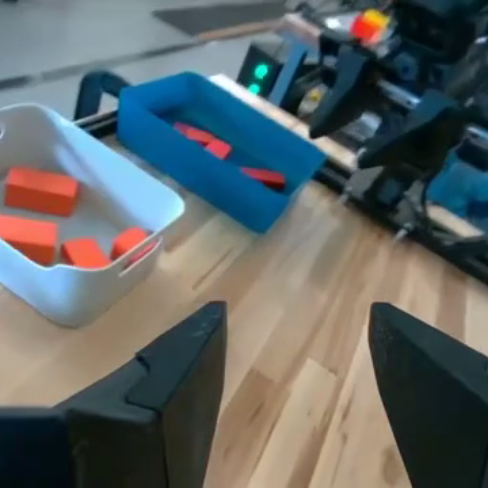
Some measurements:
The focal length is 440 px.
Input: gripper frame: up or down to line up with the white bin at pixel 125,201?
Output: down
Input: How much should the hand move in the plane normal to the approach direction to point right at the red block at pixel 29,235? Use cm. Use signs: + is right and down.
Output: [-21.3, 6.1]
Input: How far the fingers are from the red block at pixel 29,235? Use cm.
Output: 33.9
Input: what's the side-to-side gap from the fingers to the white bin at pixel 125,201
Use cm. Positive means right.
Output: -15.2
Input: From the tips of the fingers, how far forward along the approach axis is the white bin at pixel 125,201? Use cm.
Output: 33.1
